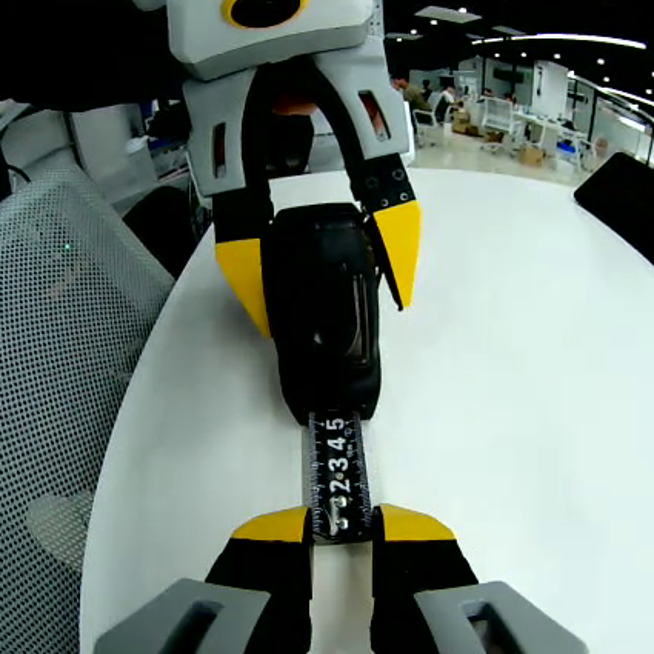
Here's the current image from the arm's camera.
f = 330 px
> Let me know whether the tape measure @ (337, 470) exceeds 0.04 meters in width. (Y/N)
N
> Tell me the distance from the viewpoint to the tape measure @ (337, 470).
That's 12.8 centimeters.
